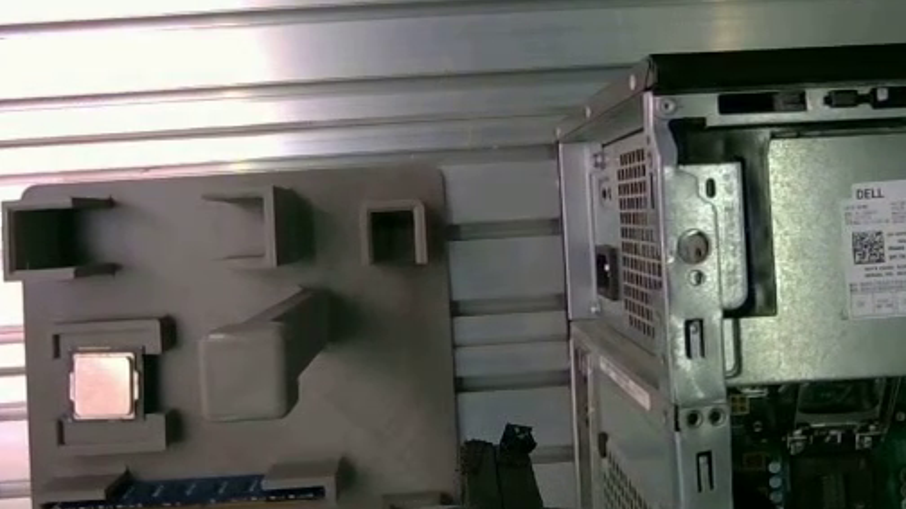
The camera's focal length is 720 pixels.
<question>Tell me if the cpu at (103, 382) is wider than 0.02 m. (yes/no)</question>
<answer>yes</answer>
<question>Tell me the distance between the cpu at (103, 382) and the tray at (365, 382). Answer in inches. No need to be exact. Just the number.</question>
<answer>5</answer>
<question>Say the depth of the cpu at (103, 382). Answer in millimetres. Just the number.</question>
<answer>351</answer>
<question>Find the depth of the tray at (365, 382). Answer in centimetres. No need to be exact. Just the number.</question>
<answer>37</answer>
